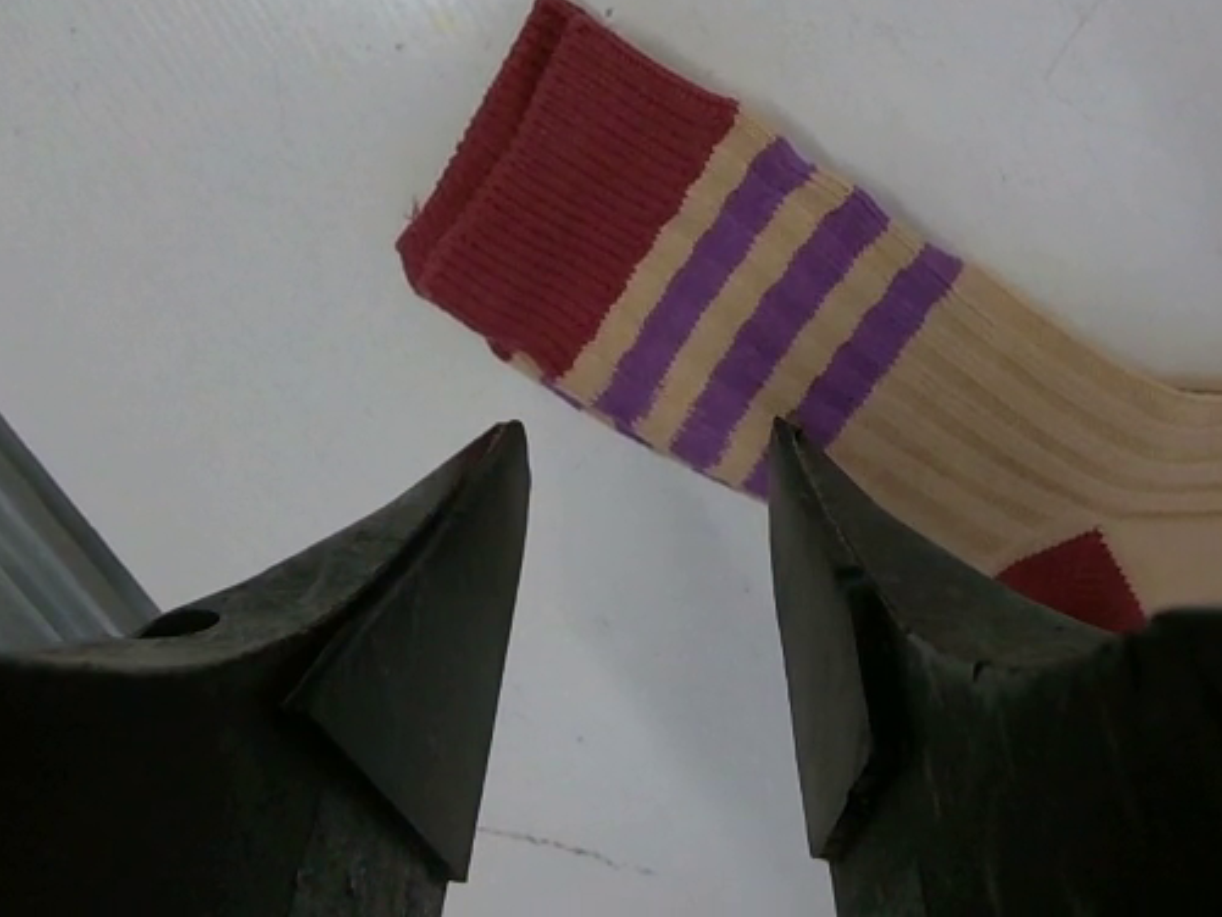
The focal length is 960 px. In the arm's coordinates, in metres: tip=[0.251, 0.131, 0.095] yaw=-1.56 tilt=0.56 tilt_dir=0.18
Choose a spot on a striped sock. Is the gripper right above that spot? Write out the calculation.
Striped sock: at (640, 245)
Where the gripper would land: (694, 300)
Offset right in the image ≈ -0.012 m
Offset up in the image ≈ 0.013 m
Image right, in the arm's axes = (cos(yaw), sin(yaw)) = (cos(-1.56), sin(-1.56)) = (0.011, -1.000)
Image up, in the arm's axes = (-sin(yaw), cos(yaw)) = (1.000, 0.011)
Move = offset right × image right + offset up × image up = -0.012 × (0.011, -1.000) + 0.013 × (1.000, 0.011) = (0.013, 0.012) m
Goal = tip + move = (0.251, 0.131) + (0.013, 0.012) = (0.264, 0.143) m
Length of the move = √(0.013² + 0.012²) = 0.018 m
Lined up (within 0.02 m)? 0.018 < 0.02, so yes
